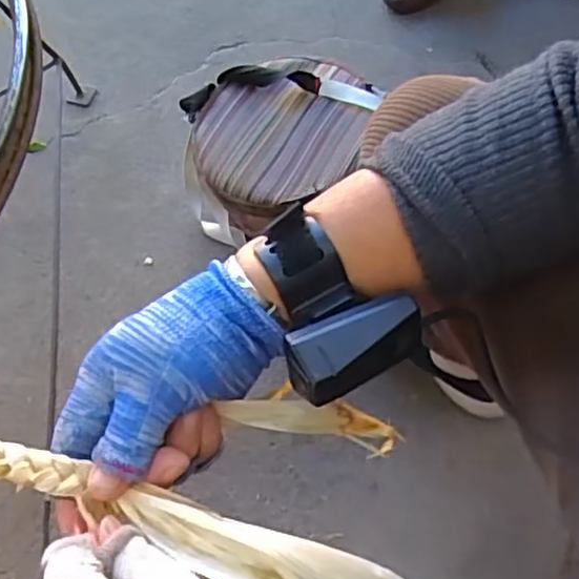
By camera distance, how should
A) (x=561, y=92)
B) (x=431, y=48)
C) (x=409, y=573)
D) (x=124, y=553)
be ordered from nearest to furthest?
(x=124, y=553) → (x=561, y=92) → (x=409, y=573) → (x=431, y=48)

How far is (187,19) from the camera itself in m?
1.115

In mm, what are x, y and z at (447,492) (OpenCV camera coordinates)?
(172, 217, 778)

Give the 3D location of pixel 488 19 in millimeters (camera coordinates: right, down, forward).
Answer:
(322, -443, 1061)

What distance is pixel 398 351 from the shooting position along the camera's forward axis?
1.125ft

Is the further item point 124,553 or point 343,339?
point 343,339

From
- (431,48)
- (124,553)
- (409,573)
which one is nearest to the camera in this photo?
(124,553)

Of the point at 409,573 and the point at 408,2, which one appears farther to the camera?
the point at 408,2

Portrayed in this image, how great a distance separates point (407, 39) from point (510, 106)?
80.1 centimetres

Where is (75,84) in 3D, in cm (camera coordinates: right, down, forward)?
(-35.1, -33.8, 106.0)

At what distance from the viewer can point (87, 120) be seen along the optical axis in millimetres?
1058

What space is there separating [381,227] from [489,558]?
53.8cm

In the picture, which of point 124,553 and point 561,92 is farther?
point 561,92

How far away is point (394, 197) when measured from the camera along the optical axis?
34.0cm

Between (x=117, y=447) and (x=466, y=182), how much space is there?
0.208 metres

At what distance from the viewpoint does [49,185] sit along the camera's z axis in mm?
993

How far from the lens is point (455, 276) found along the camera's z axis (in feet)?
1.168

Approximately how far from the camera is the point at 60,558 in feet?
0.916

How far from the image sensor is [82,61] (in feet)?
3.569

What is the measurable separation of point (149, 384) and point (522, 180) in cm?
20.3

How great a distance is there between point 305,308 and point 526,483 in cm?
53.2

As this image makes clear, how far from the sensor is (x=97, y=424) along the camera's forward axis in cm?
32.6

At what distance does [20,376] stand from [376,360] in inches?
26.73
